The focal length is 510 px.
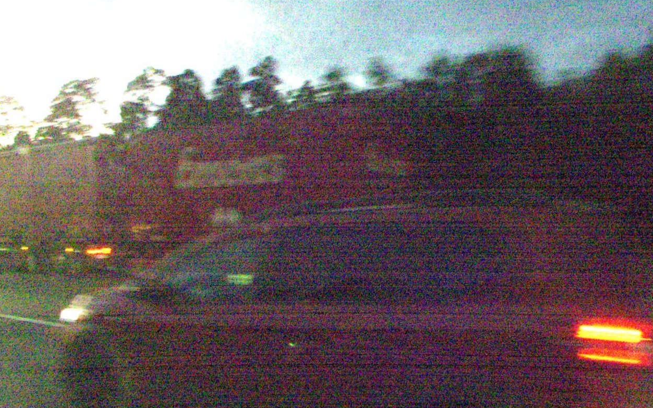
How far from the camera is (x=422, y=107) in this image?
1104 centimetres

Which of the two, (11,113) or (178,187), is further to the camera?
(11,113)

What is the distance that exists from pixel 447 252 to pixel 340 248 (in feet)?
2.08

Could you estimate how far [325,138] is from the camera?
10793 mm

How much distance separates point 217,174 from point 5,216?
10.2 metres

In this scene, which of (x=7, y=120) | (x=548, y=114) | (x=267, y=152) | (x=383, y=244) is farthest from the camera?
(x=7, y=120)

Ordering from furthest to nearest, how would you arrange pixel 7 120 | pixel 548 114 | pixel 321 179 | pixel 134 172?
1. pixel 7 120
2. pixel 548 114
3. pixel 134 172
4. pixel 321 179

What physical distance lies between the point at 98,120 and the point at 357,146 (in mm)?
67328

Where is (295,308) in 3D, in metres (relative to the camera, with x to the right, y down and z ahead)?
(-0.18, 0.60, 3.06)

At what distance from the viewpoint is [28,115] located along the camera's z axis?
2970 inches

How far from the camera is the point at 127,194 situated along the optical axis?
14.6 meters

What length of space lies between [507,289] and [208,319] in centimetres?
179

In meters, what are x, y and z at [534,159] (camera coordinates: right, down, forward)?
(13.03, -2.67, 31.82)

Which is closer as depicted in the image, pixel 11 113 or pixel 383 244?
pixel 383 244

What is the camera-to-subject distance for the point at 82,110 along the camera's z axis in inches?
2812

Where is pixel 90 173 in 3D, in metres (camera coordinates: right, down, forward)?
(-6.99, -0.85, 15.40)

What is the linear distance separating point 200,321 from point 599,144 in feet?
137

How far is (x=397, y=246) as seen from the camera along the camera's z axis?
8.79 feet

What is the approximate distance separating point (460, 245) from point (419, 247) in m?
0.26

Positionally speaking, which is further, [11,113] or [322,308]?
[11,113]

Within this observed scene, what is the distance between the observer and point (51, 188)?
54.1 feet

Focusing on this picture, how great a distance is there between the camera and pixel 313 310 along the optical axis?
3.09 meters

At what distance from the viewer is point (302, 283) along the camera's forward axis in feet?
9.78
